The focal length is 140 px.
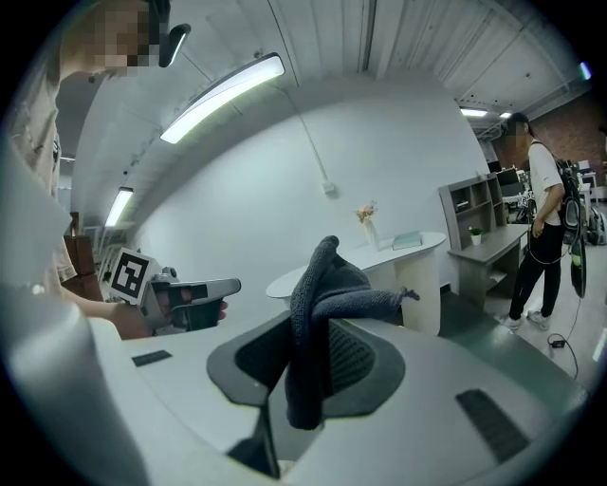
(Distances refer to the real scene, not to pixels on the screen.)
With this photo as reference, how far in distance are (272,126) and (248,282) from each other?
5.236ft

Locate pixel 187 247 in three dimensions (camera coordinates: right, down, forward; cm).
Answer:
(-149.5, 6.6, 150.4)

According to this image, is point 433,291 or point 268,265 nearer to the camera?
point 433,291

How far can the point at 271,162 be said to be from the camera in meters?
1.214

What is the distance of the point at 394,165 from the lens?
1.041 metres

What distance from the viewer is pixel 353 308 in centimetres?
8.7

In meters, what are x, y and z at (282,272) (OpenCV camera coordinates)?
(-0.224, 0.289, 1.312)

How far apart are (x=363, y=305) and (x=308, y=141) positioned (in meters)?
1.411

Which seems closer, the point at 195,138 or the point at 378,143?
the point at 378,143

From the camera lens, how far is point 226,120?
1233mm

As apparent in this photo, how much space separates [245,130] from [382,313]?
181.6cm

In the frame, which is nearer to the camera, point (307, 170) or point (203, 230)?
point (307, 170)

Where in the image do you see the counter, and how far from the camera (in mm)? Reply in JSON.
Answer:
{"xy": [379, 260], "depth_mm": 699}

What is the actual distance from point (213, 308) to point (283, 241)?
42.44 inches

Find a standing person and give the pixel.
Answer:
[540,219]

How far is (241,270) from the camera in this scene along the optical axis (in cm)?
138.8

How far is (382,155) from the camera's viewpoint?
3.433 feet

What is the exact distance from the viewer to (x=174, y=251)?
1562 mm

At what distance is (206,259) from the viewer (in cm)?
146.3

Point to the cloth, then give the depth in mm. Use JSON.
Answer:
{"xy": [328, 285], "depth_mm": 106}
